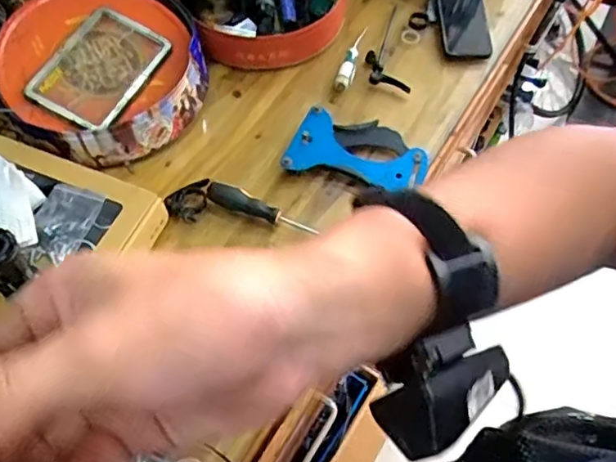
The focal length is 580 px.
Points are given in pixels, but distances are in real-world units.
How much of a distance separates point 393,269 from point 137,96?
0.71 m

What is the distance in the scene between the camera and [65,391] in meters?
0.17

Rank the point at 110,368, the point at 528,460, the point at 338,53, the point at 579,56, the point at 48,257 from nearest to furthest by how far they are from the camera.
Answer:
the point at 110,368 → the point at 528,460 → the point at 48,257 → the point at 338,53 → the point at 579,56

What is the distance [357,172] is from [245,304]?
66.0 centimetres

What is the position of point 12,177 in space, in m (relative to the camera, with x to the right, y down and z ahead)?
(-0.345, -0.062, 0.686)

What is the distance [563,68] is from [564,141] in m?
2.08

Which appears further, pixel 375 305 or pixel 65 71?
pixel 65 71

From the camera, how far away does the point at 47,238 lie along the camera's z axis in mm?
704

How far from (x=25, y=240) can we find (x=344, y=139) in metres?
0.44

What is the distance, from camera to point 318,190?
819 millimetres

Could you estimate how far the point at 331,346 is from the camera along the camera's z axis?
0.681 feet

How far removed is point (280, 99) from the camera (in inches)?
36.02

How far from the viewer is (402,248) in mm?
223

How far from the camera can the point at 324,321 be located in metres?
0.20

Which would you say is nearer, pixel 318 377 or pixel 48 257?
pixel 318 377

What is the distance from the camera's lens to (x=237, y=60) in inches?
36.76

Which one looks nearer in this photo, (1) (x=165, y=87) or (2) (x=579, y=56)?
(1) (x=165, y=87)

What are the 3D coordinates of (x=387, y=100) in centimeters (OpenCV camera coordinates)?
(12.5, -20.7, 91.9)

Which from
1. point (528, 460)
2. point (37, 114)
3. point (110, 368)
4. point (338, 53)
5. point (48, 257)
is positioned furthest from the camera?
point (338, 53)

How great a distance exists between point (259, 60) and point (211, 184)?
10.09 inches

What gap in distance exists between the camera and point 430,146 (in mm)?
919

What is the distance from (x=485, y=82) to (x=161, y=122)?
0.53 metres

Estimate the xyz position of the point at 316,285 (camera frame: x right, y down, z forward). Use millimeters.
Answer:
(3, 18, 196)
